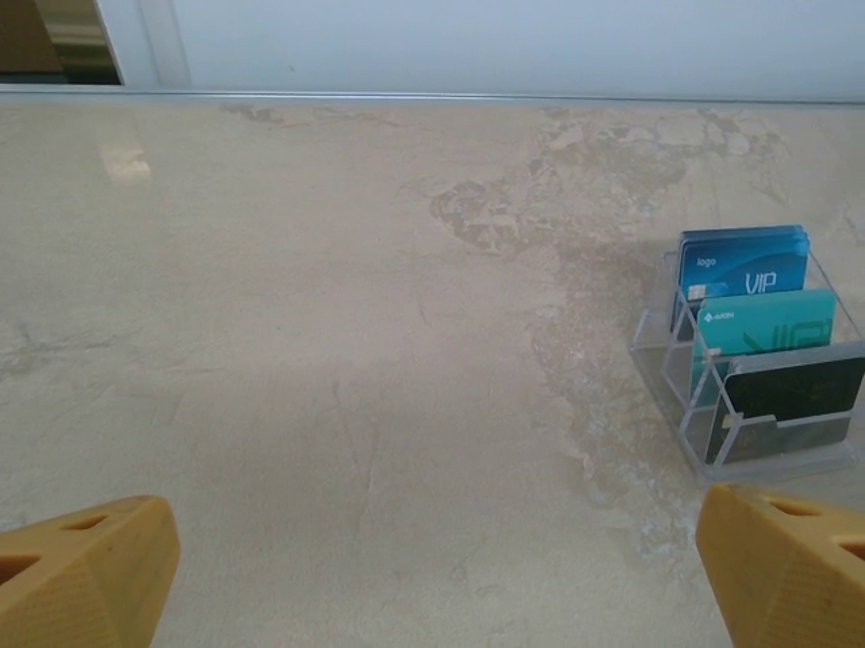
(1) Suppose the teal card seen at x=765, y=321 is slid to the left in the camera's view while the gripper stays still. Relative to the gripper, is the teal card seen at x=765, y=321 moving away from it or toward it?
Solution: toward it
(2) To centre the blue card seen at x=744, y=265 in a zoomed-in view, which direction should the view window pan, right or left?
Solution: right
(3) If the blue card seen at x=744, y=265 were pushed to the right in the image, would it end up nearer the photo's centre?
Solution: no
